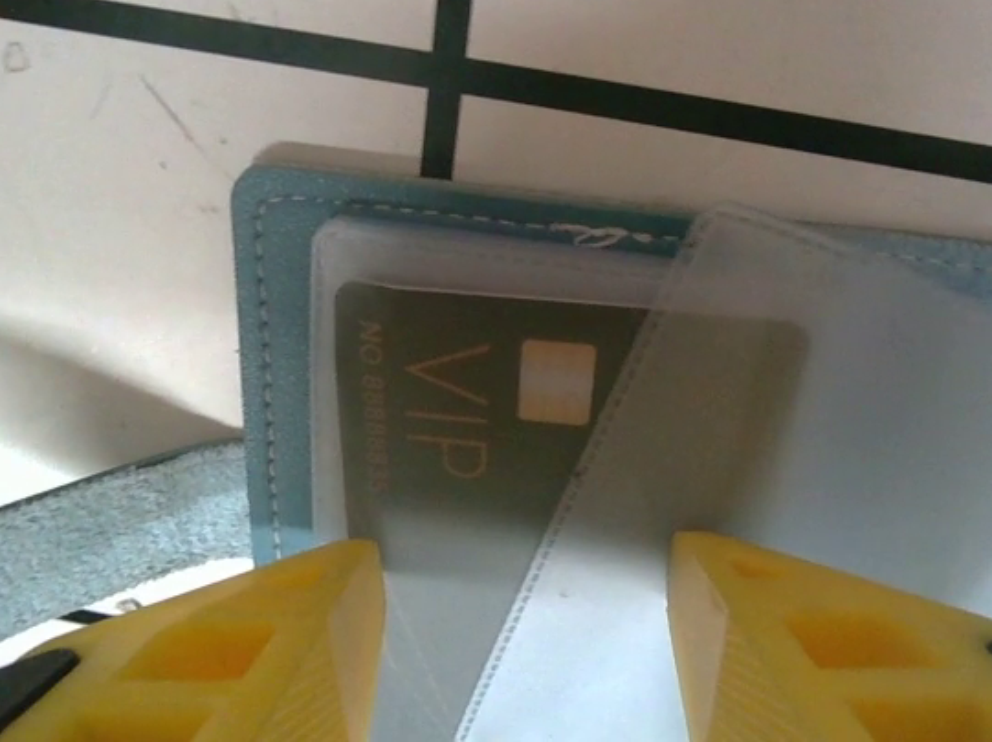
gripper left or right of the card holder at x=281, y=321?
right
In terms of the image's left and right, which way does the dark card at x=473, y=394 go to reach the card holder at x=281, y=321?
left
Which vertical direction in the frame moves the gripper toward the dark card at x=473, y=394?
up
